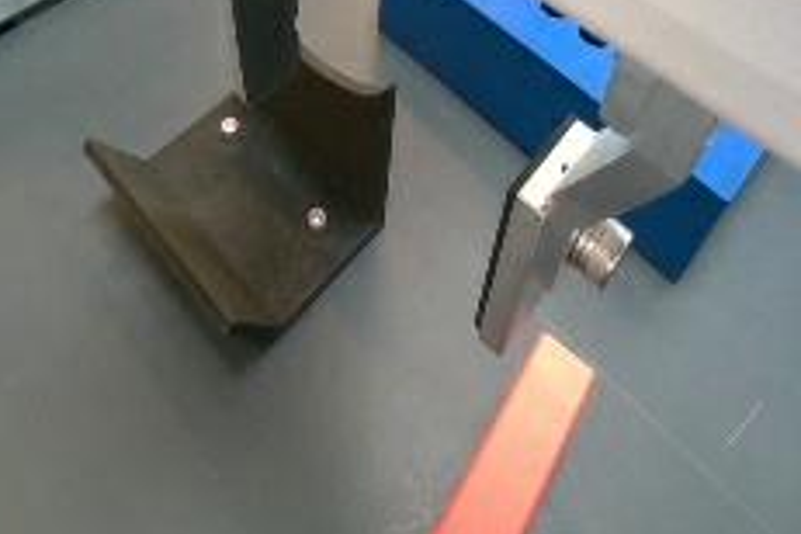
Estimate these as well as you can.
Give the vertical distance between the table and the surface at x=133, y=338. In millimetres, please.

0

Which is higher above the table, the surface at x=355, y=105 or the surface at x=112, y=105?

surface at x=355, y=105

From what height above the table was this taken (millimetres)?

233

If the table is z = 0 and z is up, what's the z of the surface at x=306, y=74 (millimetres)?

52

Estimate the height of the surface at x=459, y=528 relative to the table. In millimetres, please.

40

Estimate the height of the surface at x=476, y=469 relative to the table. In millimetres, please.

39

